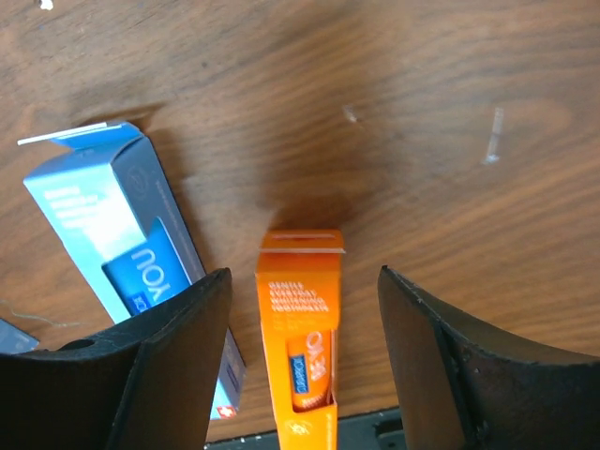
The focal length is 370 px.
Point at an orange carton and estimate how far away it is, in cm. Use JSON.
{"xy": [298, 271], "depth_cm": 15.4}
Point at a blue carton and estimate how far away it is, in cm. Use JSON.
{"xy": [103, 194], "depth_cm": 13.7}
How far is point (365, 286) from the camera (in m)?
0.20
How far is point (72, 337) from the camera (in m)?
0.23
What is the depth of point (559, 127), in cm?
15.2
